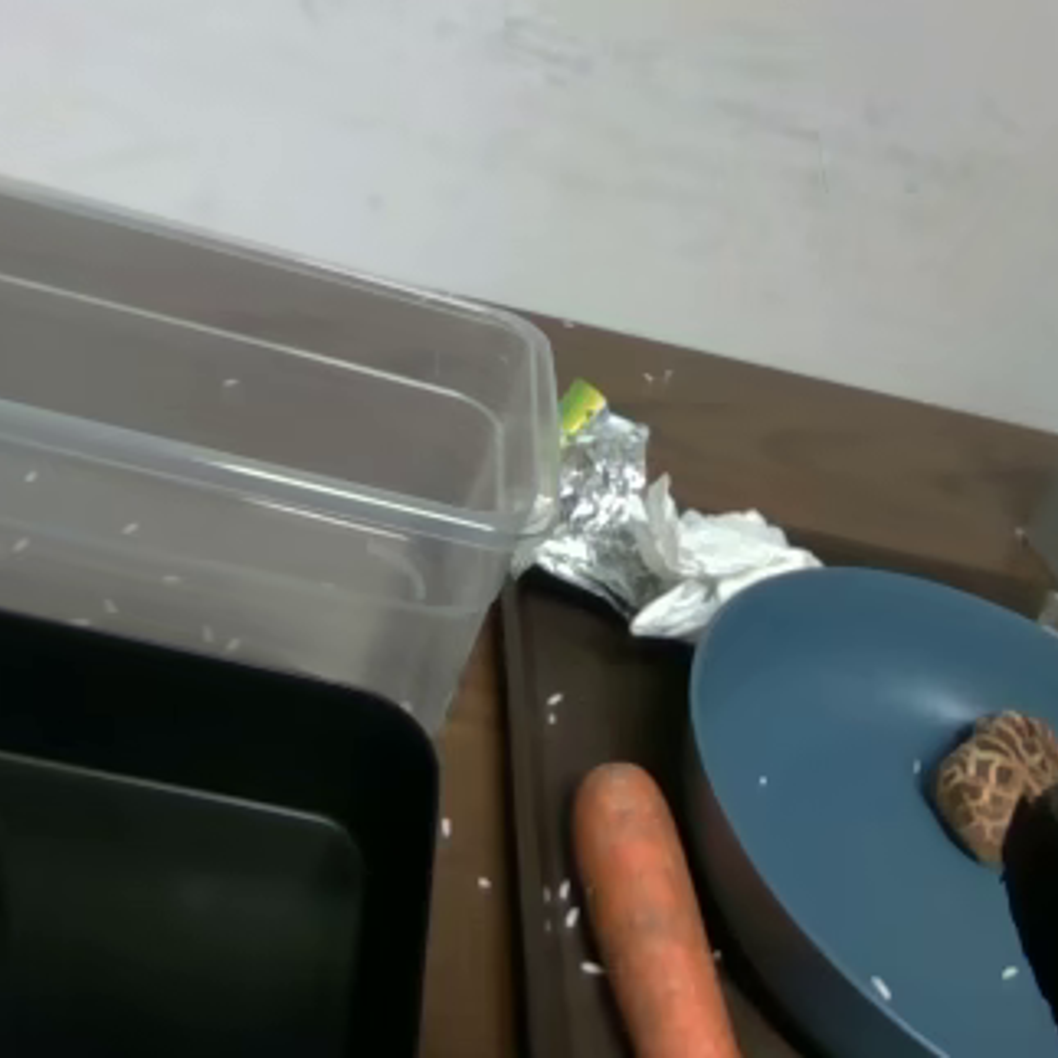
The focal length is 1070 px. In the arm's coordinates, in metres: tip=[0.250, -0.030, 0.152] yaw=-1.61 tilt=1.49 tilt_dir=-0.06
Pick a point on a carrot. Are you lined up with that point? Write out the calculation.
Carrot: at (650, 912)
Where the gripper would land if lowered straight down: below the picture
Error right in the picture ≈ 0.079 m
Error up in the picture ≈ 0.106 m
Picture right, in the arm's axes = (cos(yaw), sin(yaw)) = (cos(-1.61), sin(-1.61)) = (-0.039, -0.999)
Picture up, in the arm's axes = (-sin(yaw), cos(yaw)) = (0.999, -0.039)
Move = error right * picture right + error up * picture up = 0.079 * (-0.039, -0.999) + 0.106 * (0.999, -0.039) = (0.103, -0.083) m
Target = tip + move = (0.250, -0.030) + (0.103, -0.083) = (0.353, -0.113) m
Distance to move = sqrt(0.103^2 + (-0.083)^2) = 0.132 m
Lined up (within 0.02 m)? 0.132 >= 0.02, so no
